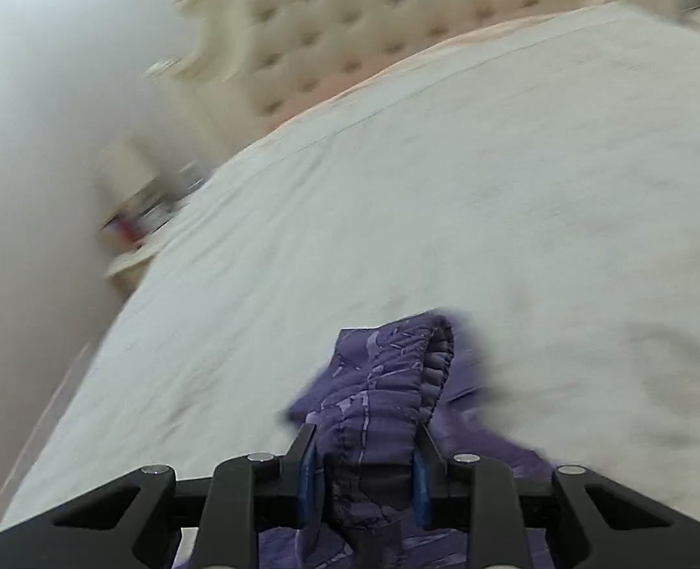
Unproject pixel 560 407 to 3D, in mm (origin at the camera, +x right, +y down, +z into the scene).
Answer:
(192, 109, 400)

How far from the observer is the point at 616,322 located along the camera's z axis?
42.7cm

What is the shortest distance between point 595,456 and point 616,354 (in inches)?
4.20

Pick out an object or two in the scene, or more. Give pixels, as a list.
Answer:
- cream bedcover (553, 193)

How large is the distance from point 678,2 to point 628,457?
152.0 centimetres

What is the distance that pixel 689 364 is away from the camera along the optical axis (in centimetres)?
33.7

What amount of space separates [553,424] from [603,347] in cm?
9.5

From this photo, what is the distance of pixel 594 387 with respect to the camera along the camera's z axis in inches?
15.44

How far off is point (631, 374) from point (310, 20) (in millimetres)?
1390

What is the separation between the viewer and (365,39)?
4.505 feet

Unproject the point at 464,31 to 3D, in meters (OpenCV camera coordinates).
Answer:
(0.338, -0.780, 1.308)

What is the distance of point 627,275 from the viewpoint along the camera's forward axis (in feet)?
1.50

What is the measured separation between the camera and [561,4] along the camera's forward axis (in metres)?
1.19

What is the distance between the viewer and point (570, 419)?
38.5 centimetres

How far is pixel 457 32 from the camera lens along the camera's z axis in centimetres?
131.4
